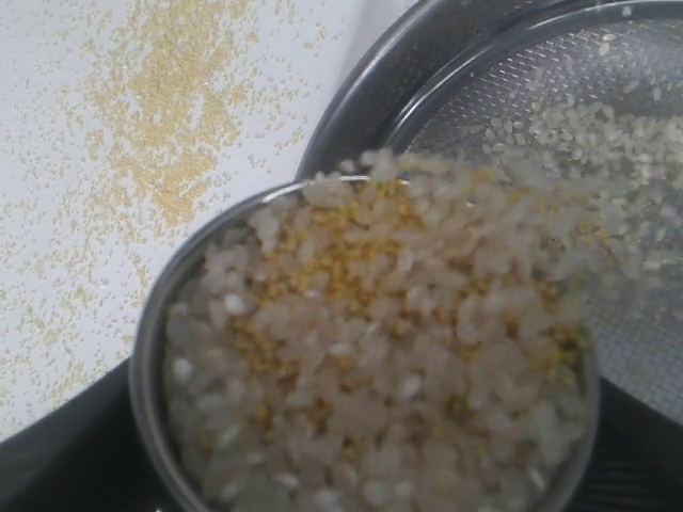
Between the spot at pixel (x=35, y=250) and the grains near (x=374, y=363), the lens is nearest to the grains near (x=374, y=363).
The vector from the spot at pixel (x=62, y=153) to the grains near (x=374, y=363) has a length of 0.340 metres.
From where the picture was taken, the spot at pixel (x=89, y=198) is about 0.331 metres away.
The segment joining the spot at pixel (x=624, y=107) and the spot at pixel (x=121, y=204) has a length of 0.266 metres.
